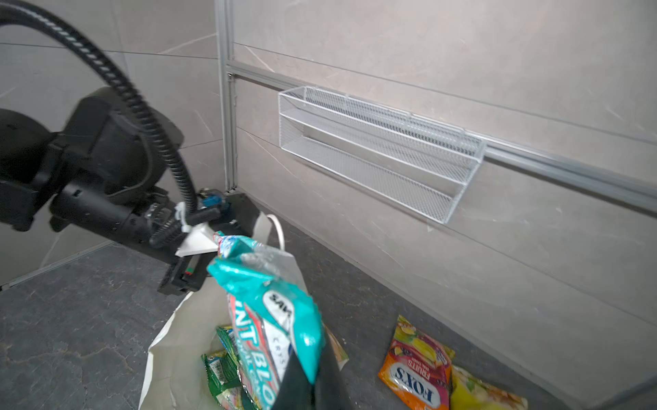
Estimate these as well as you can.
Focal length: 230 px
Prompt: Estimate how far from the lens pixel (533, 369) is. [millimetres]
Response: 530 mm

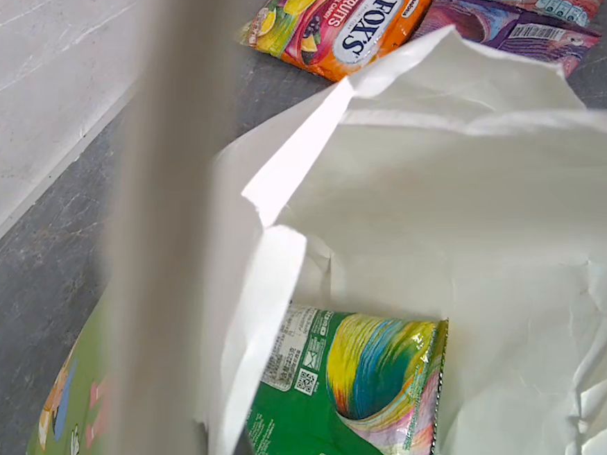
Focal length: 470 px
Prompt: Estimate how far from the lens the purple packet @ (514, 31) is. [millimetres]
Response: 417 mm

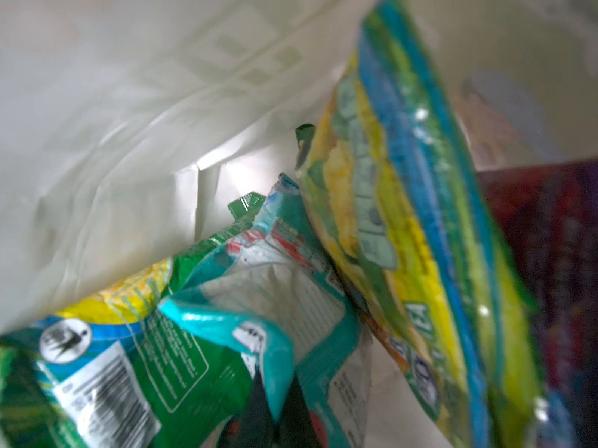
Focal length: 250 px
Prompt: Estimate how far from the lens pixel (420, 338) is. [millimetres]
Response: 81 mm

